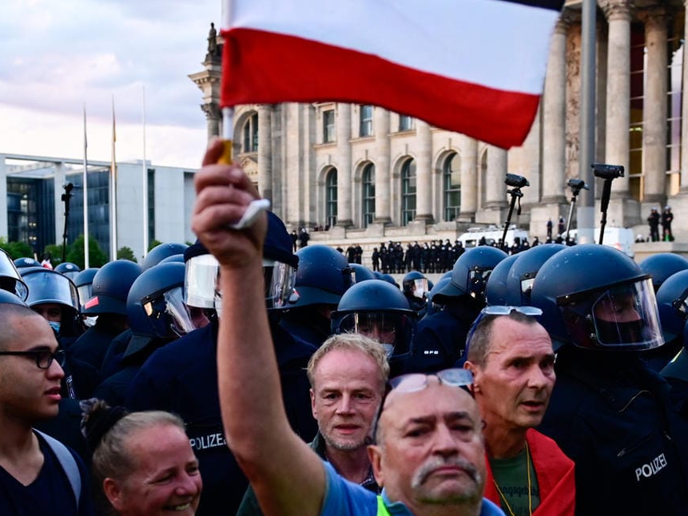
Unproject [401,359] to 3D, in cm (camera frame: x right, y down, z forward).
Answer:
(40, 72, 673)

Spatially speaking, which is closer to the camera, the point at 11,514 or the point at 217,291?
the point at 11,514

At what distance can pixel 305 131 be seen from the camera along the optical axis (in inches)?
2001

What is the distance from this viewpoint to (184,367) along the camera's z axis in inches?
160

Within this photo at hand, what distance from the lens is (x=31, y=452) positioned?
320 cm

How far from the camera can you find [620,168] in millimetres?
10353

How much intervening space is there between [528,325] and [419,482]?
133cm

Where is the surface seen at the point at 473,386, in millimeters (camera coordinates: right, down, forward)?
(482, 482, 3567)

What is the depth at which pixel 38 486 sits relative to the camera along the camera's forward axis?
3120mm

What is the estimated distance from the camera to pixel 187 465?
283 centimetres

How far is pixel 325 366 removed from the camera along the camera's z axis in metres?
3.67

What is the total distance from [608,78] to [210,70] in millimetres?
27089

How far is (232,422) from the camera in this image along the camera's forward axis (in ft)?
7.51

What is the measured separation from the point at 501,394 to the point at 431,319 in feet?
13.9

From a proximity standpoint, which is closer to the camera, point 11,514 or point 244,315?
point 244,315

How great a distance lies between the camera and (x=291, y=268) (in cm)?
507

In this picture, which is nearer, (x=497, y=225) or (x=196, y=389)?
(x=196, y=389)

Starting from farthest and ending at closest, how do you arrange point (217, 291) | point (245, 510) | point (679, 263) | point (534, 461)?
point (679, 263) > point (217, 291) > point (534, 461) > point (245, 510)

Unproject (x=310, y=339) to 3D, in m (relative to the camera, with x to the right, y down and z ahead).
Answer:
(-0.22, 0.53, 6.15)

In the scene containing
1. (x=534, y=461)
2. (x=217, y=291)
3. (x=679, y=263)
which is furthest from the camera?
(x=679, y=263)

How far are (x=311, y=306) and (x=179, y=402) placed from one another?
2.80 metres

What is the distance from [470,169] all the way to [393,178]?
8.37 meters

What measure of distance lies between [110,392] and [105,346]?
8.71 ft
